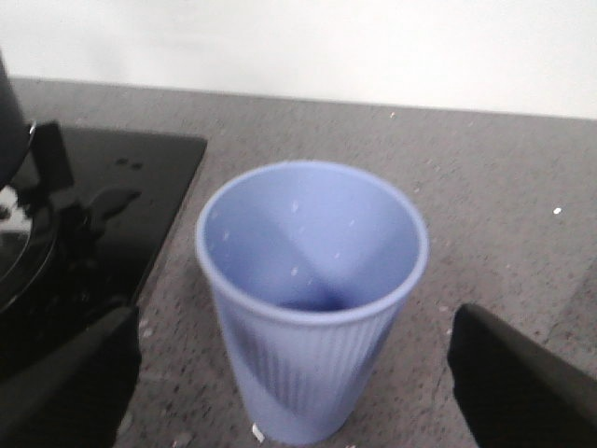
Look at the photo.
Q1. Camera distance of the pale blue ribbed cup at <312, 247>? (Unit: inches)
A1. 8.7 inches

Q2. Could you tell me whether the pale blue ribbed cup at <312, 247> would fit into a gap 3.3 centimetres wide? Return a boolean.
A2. false

